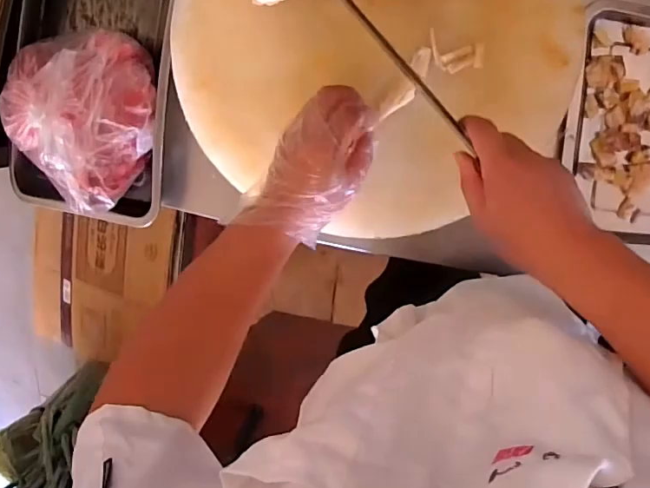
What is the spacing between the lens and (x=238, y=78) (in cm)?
58.1

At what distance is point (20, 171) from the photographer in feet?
2.349

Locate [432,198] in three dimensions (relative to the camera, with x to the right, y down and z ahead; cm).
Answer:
(12.0, -5.0, 58.5)

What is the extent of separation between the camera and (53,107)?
1.928 feet

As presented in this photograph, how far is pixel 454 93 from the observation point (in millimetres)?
536

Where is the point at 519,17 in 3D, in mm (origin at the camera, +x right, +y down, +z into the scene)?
(196, -239, 495)

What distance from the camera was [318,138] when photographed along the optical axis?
0.486 metres

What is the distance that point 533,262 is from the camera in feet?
1.229

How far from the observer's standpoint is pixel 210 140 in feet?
1.999

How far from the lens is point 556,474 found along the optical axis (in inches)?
8.49

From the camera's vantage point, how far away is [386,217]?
58.5 cm
